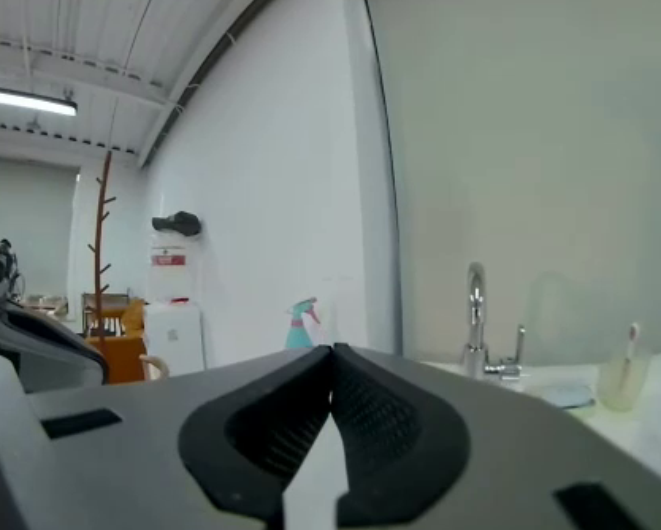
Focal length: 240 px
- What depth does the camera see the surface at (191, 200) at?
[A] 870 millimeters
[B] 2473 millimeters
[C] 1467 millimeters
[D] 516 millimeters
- [C]
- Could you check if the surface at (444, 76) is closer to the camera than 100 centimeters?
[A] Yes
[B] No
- [A]
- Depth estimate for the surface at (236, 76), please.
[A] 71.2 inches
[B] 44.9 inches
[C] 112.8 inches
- [B]
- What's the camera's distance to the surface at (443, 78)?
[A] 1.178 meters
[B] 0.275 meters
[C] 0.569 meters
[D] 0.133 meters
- [C]
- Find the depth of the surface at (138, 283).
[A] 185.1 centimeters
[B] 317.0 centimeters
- [B]
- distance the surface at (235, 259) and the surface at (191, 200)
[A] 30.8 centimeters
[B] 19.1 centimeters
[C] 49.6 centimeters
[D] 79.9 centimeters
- [D]
